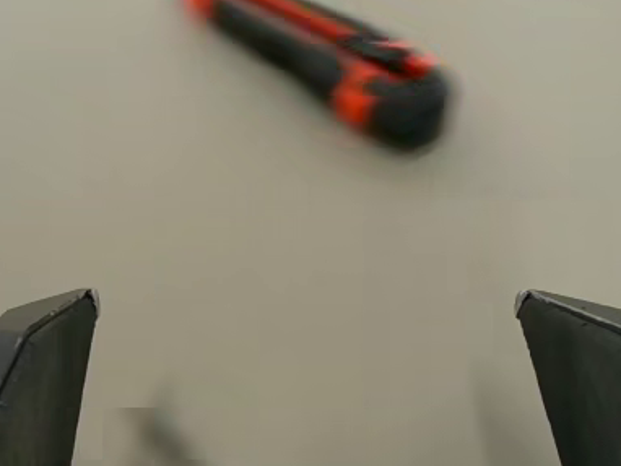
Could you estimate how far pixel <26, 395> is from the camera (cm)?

Along the camera's viewing axis, pixel <26, 395> is 6.8 cm out.

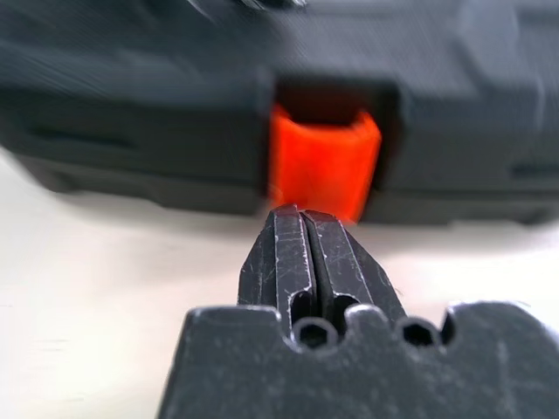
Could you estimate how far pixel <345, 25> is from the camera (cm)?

Along the camera's viewing axis, pixel <345, 25> is 10.6 cm out.

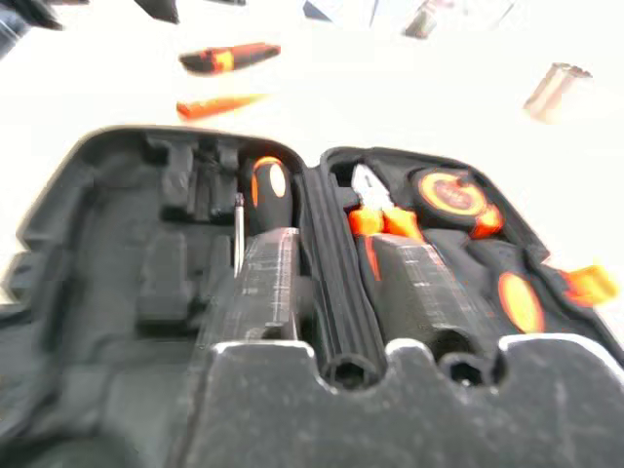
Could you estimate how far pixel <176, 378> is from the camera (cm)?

Along the camera's viewing axis, pixel <176, 378> is 15.1 cm out.

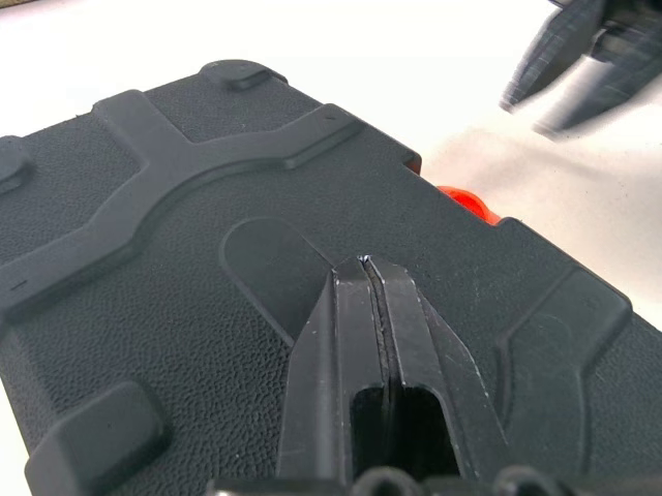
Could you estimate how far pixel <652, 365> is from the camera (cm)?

Along the camera's viewing axis, pixel <652, 365> is 10.8 cm out.

